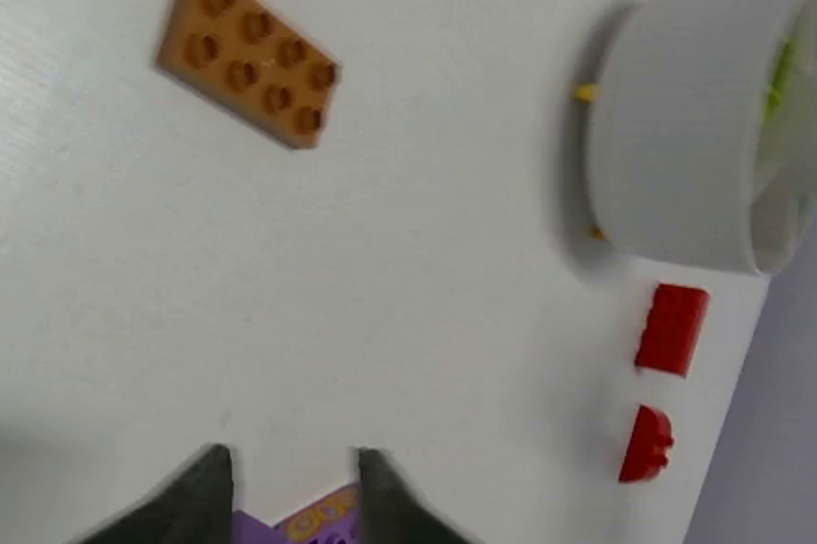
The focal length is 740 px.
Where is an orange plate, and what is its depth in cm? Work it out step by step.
Location: (229, 45)
Opposite edges: (221, 102), (275, 15)
Span in pixels = sqrt((275 - 221)^2 + (102 - 15)^2) = 102 px
True span ≈ 3.2 cm
Distance = focal length * true span / span in pixels = 740 * 3.2 / 102 = 23.2 cm
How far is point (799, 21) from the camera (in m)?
0.341
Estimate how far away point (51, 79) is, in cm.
19.7
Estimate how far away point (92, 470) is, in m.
0.235
